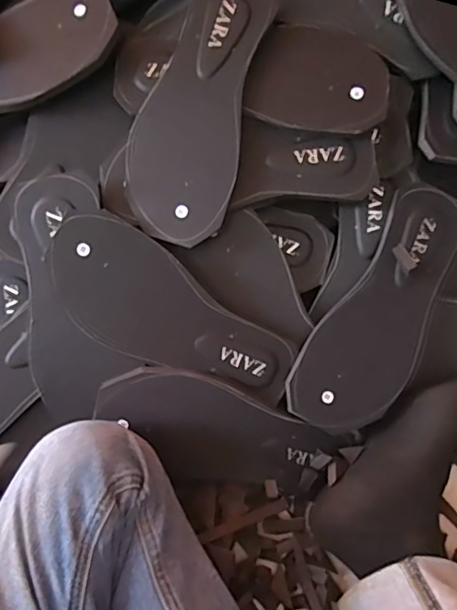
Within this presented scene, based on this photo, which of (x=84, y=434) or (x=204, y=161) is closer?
(x=84, y=434)

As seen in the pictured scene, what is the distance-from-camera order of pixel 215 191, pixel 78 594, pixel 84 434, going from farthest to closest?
pixel 215 191, pixel 84 434, pixel 78 594

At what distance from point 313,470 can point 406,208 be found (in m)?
0.263

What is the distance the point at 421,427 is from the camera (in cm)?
47.8

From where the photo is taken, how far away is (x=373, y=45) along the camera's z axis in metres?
0.491

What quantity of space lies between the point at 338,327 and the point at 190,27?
304mm

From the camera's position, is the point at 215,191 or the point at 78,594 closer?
the point at 78,594

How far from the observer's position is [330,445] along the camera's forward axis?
491mm

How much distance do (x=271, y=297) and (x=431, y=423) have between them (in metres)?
0.187

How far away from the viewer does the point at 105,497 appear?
378mm

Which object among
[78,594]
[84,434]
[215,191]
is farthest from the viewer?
[215,191]

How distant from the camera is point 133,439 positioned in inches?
16.48

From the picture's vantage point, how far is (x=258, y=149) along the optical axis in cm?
47.9

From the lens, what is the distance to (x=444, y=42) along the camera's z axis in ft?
1.579

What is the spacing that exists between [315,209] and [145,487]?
1.002 feet

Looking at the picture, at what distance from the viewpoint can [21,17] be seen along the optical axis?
0.472 m

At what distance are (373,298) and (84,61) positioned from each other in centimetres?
34.4

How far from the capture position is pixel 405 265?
0.487 meters

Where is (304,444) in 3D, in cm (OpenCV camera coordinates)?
(7.2, 13.3, 48.9)

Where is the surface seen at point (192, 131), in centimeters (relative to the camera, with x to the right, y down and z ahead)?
(-3.2, -15.5, 46.2)

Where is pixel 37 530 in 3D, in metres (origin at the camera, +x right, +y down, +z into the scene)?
(-0.136, 0.161, 0.364)

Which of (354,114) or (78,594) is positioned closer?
(78,594)

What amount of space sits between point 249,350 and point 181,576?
19.6 cm
